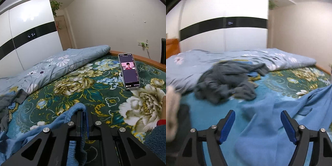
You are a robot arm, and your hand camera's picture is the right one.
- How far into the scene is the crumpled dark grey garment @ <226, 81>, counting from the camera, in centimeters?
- 39 cm
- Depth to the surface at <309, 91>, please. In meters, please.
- 0.37 m
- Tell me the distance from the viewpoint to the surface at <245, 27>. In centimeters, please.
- 146 cm
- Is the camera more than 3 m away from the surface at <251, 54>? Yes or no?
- No
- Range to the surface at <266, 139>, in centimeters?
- 18 cm
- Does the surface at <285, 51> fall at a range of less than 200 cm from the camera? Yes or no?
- No
